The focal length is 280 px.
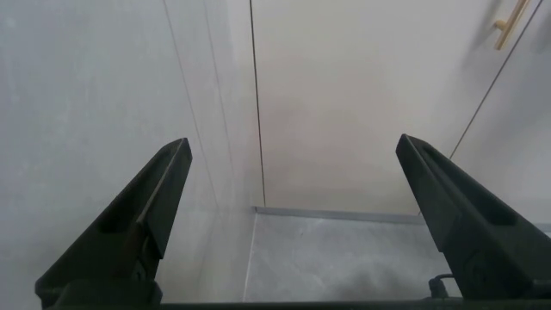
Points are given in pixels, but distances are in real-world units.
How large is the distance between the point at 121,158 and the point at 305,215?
0.73 m

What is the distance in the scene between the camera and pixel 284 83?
0.50m

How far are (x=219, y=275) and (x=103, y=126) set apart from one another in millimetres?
363

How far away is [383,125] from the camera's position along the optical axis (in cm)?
54.6

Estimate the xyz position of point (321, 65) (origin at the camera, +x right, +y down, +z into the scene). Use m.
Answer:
(0.080, -0.156, 0.469)

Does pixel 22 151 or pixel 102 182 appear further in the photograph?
pixel 102 182

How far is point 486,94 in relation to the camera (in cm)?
48.6

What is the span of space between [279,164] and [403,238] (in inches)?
18.36

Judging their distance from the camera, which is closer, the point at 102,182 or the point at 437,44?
the point at 102,182

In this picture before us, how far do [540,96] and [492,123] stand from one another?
0.259ft

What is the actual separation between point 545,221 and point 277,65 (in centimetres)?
83.5

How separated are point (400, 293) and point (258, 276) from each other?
0.37 metres

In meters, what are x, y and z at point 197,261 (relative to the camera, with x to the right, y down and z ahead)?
(-0.094, 0.126, 0.346)

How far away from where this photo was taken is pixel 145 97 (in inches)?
8.12

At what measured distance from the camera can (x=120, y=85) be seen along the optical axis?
17.8 centimetres

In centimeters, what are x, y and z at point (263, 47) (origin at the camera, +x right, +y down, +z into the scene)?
(-1.6, -18.0, 45.2)

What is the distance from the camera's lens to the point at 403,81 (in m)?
0.48

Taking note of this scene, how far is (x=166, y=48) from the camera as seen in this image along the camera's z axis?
0.23 m

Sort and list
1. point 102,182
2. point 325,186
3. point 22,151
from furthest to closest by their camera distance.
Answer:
point 325,186 > point 102,182 > point 22,151

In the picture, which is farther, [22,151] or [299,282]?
[299,282]

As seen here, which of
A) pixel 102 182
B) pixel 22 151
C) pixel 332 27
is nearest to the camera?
pixel 22 151

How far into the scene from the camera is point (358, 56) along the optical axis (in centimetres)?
45.3

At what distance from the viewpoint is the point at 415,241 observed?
81.5cm
